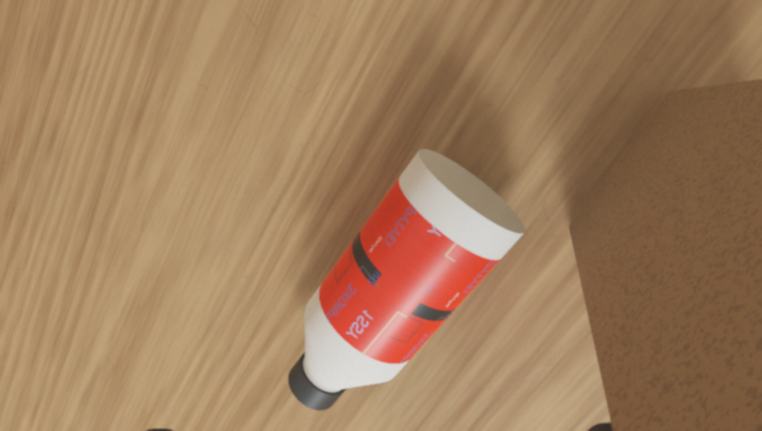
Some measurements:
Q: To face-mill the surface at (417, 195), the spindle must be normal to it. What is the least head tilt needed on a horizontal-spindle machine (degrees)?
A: 58
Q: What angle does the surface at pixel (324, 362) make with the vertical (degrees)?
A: 61
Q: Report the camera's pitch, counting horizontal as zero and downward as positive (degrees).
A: 68
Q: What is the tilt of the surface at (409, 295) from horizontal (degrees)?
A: 15
